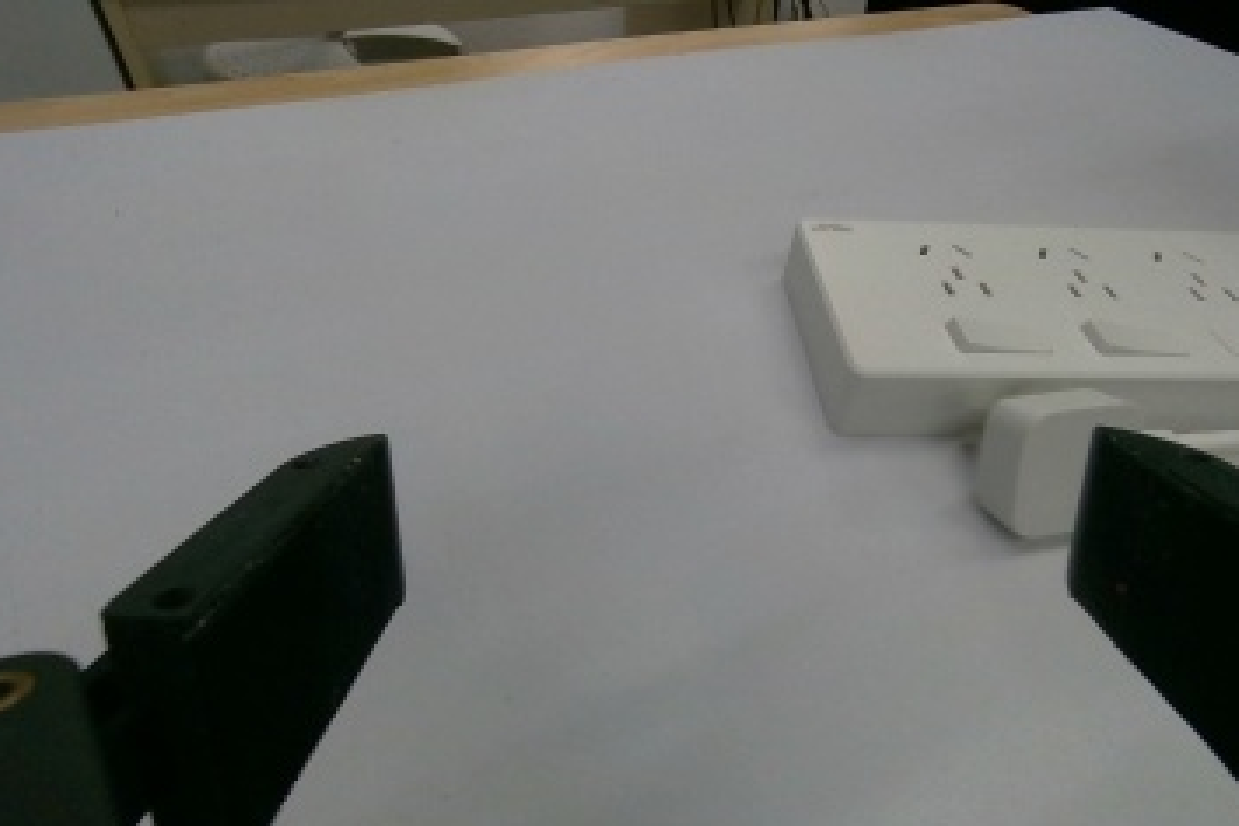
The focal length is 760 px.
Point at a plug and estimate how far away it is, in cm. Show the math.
Pixel: (1037, 428)
Edges: (997, 517), (1085, 391)
Apparent size = sqrt((1085 - 997)**2 + (517 - 391)**2) = 154 px
True size ~ 3.9 cm
Distance = focal length * true size / apparent size = 760 * 3.9 / 154 = 19.2 cm
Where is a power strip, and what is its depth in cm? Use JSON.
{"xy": [1230, 327], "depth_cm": 24.0}
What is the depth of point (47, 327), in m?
0.239
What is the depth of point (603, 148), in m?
0.358
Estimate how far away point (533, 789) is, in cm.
14.9
